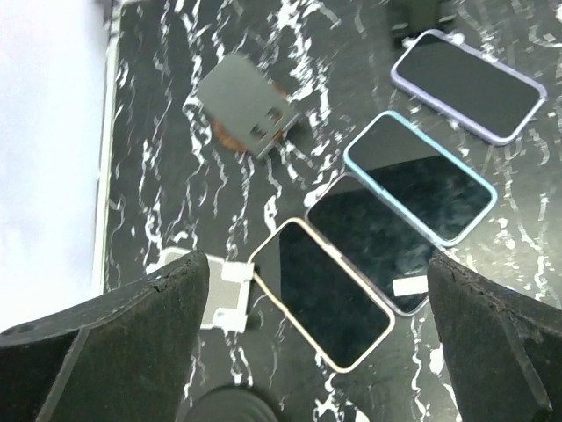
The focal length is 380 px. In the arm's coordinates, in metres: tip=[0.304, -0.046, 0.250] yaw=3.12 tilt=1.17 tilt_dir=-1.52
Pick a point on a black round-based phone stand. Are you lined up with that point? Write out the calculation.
Black round-based phone stand: pixel (230, 403)
Going straight down, the gripper lands at: (359, 299)
Error right in the image ≈ -0.128 m
Error up in the image ≈ -0.099 m
Image right, in the arm's axes = (cos(yaw), sin(yaw)) = (cos(3.12), sin(3.12)) = (-1.000, 0.022)
Image up, in the arm's axes = (-sin(yaw), cos(yaw)) = (-0.022, -1.000)
Move = error right * image right + error up * image up = -0.128 * (-1.000, 0.022) + (-0.099) * (-0.022, -1.000) = (0.130, 0.096) m
New position = tip + move = (0.304, -0.046) + (0.130, 0.096) = (0.434, 0.050) m
Length of the move = sqrt(0.130^2 + 0.096^2) = 0.162 m
Lined up (within 0.02 m)? 0.162 >= 0.02, so no
